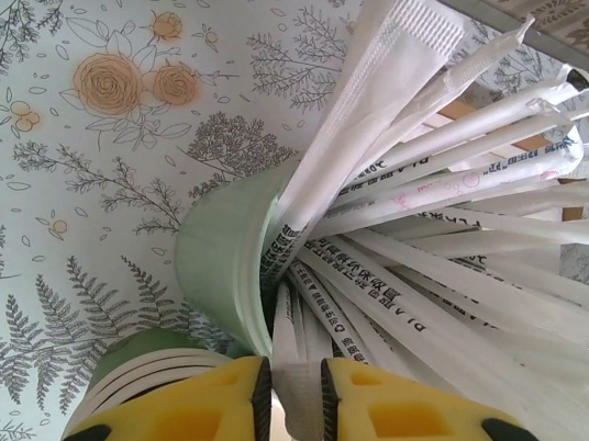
The distance between the lens and the crammed pale green holder at (221,252) is 179 mm.
Between point (495,240) and point (95,376), the lens is nearest to point (495,240).
As the crow flies, point (454,289) to the crammed pale green holder at (221,252) is 92 mm.
From the lens, point (476,329) is about 157 mm away.
The distance separating point (95,376) and point (490,346) is roughly 197 mm.
Relative to the camera, point (453,157) sits at a depth of 147 mm.
The camera is separated from point (468,369) by 137 mm.
